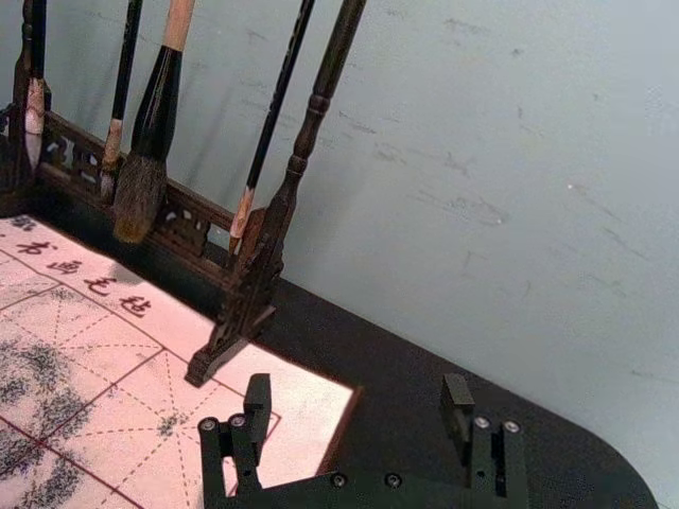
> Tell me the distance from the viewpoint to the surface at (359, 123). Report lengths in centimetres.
38.1 cm.
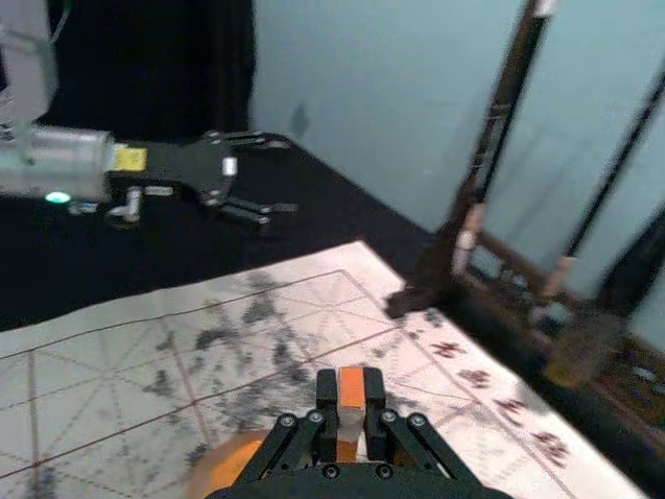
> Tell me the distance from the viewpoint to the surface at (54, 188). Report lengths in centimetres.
30.1 cm.
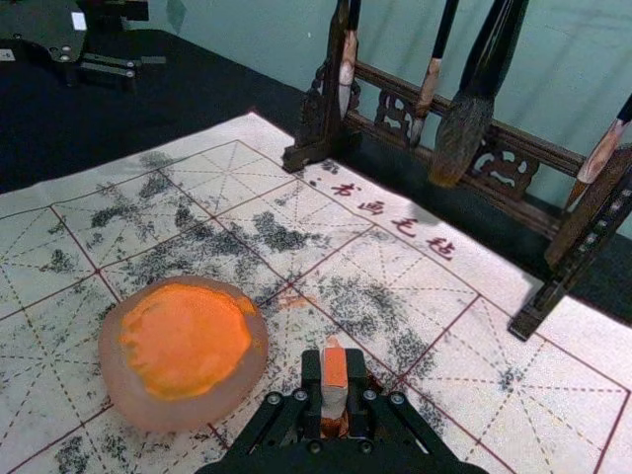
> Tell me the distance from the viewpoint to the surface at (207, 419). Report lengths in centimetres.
20.1 cm.
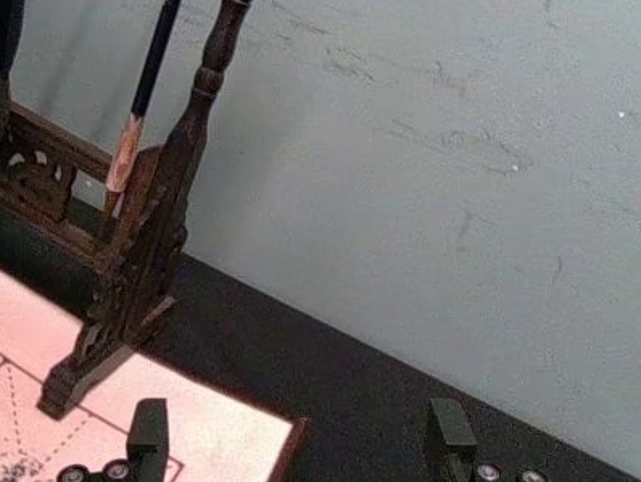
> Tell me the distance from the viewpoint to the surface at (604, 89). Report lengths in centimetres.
35.6 cm.
